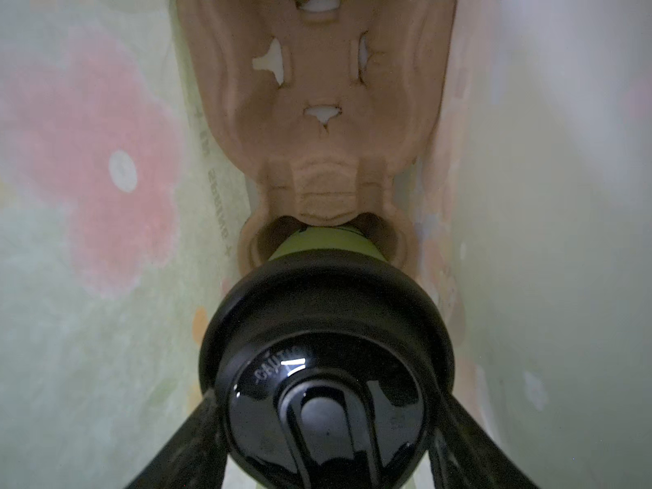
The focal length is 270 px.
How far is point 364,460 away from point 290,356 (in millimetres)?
39

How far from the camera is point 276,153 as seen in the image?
13.8cm

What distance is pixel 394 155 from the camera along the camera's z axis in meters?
0.138

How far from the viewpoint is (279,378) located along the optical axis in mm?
78

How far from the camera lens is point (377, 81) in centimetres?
13.8

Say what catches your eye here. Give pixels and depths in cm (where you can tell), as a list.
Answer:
- pulp tray (319, 106): 15.1 cm
- green cup (324, 243)
- paper bag (74, 211)

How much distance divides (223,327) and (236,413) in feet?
0.078

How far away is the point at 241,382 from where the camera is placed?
0.078 meters

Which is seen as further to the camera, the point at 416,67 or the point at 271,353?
the point at 416,67

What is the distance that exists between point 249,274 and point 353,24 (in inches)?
4.93

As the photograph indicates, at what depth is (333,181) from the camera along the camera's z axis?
13.9 centimetres

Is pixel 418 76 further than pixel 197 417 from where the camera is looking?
Yes

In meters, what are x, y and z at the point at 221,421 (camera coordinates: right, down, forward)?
(-0.030, 0.047, 0.079)

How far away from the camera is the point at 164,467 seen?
0.059 metres

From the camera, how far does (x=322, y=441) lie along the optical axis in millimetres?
82

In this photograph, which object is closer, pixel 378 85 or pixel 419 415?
pixel 419 415

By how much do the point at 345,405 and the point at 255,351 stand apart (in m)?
0.029

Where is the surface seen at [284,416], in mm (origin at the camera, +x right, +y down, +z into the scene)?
(-12, 46, 79)
